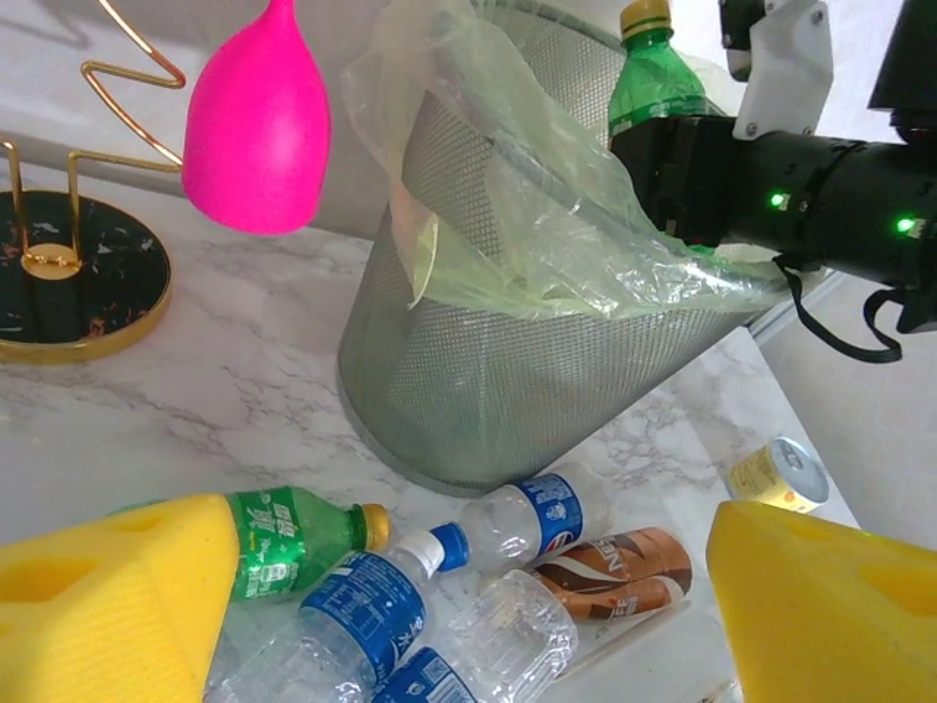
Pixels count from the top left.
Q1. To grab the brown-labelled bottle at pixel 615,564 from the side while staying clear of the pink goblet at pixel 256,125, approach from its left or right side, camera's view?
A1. right

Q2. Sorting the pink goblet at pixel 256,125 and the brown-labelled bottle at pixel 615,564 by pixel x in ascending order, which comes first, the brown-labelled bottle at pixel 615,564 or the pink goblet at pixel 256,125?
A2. the pink goblet

